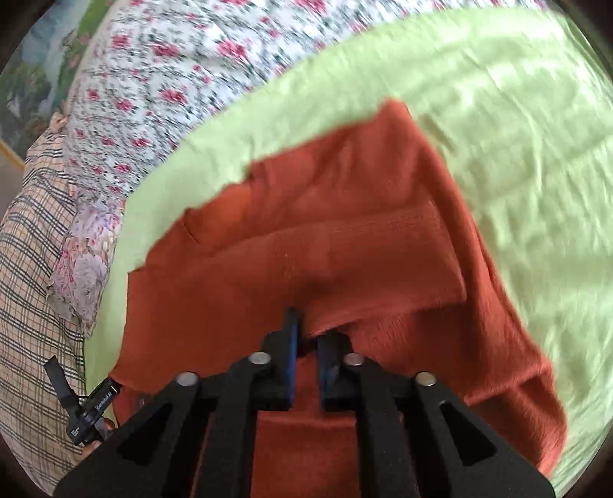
i need the depth for the rose-print cover near (172, 77)
Around 275 mm
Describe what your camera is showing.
A rust-red garment lies partly folded on a pale green sheet, with floral and checked fabrics beyond it and black gripper jaws reaching in from the bottom.
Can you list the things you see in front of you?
I see a rust-red garment, a pale green sheet, floral fabric, checked fabric and black gripper parts.
What's the depth of the spot at pixel (463, 216) in this frame?
Around 98 mm
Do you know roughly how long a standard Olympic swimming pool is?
An Olympic swimming pool is 50 metres long.
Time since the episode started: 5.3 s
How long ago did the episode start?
5.3 seconds ago
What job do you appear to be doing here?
I appear to be folding or arranging a piece of clothing.
